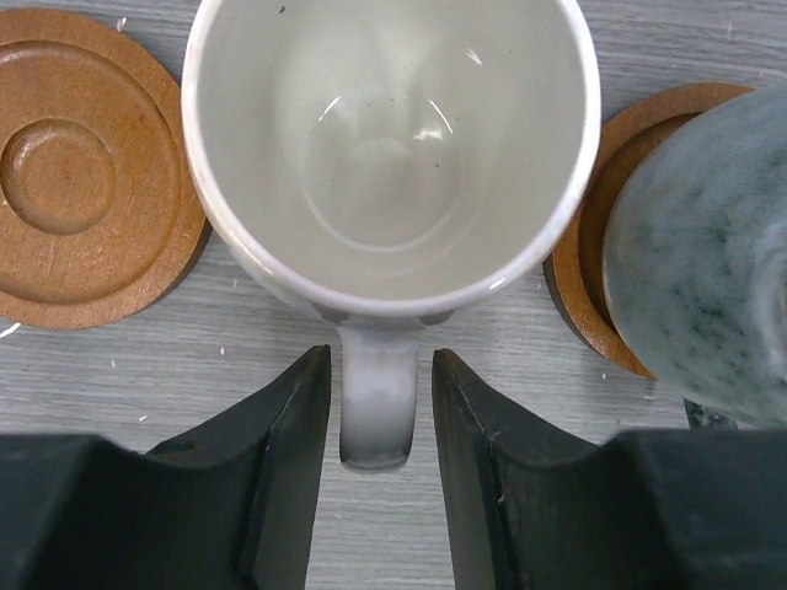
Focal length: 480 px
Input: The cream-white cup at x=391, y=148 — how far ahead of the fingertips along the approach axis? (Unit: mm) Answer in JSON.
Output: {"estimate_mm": 65}
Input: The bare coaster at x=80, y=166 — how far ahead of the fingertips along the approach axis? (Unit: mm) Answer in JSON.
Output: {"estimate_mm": 66}
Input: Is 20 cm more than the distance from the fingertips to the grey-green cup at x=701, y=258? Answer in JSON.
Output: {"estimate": true}
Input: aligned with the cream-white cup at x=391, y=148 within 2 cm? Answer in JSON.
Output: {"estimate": false}
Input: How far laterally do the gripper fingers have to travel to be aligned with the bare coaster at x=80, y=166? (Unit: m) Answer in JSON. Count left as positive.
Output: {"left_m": 0.108}
